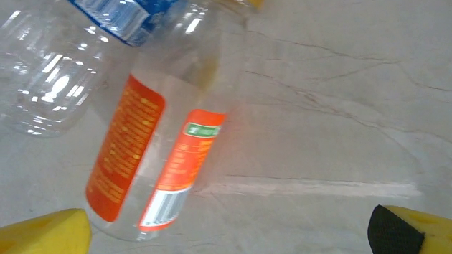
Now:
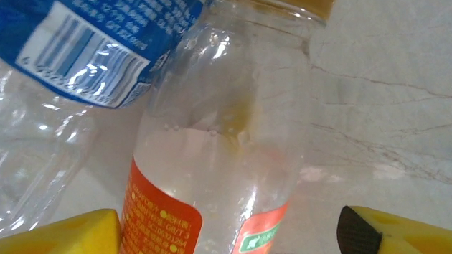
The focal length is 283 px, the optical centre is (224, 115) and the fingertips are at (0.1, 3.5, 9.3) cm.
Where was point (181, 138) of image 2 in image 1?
[164, 65]
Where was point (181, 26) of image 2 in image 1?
out of view
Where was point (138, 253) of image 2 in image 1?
[123, 128]
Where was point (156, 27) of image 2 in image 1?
out of view
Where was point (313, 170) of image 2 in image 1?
[259, 108]
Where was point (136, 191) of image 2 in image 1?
[129, 89]
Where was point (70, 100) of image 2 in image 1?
[101, 29]
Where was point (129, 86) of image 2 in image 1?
[135, 28]
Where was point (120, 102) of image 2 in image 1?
[128, 37]
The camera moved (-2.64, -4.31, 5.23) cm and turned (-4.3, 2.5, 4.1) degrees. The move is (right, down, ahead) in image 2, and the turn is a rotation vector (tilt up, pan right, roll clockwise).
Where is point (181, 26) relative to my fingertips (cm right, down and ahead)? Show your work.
Same point in image 1: out of view, so can't triangulate
Depth by eye ≈ 8.8 cm
Right of the camera = (x - centre x) * depth / focal length = (181 - 224) * 8.8 / 283 = -1.3 cm
Down from the camera = (y - centre y) * depth / focal length = (26 - 115) * 8.8 / 283 = -2.8 cm
From the fingertips = (right, down, depth) - fingertips = (-1.3, -2.8, 8.8) - (0.1, 3.5, 9.3) = (-1.4, -6.3, -0.5) cm
Would closing now pinch that exact spot? no
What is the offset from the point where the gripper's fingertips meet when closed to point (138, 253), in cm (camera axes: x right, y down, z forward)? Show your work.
Same point in image 1: (123, 128)
Lens distortion: small
Corrected for the turn = (123, 128) rotated by (4.3, -2.5, -4.1) degrees = (109, 115)
Disparity in y = 115 - 253 = -138 px
Pixels from centre = 115 - 115 = 0 px
Depth = (focal length * move down - pixels from centre * move ahead) / disparity = (283 * (-4.31) - 0 * 5.23) / (-138) = (-1219.73 - 0) / (-138) = -1219.73 / (-138) = 8.8 cm
Right of the camera = (x - centre x) * depth / focal length = (138 - 224) * 8.8 / 283 = -2.7 cm
Down from the camera = (y - centre y) * depth / focal length = (253 - 115) * 8.8 / 283 = 4.3 cm
From the fingertips = (right, down, depth) - fingertips = (-2.7, 4.3, 8.8) - (0.1, 3.5, 9.3) = (-2.8, 0.8, -0.5) cm
Would closing now pinch that exact spot? maybe
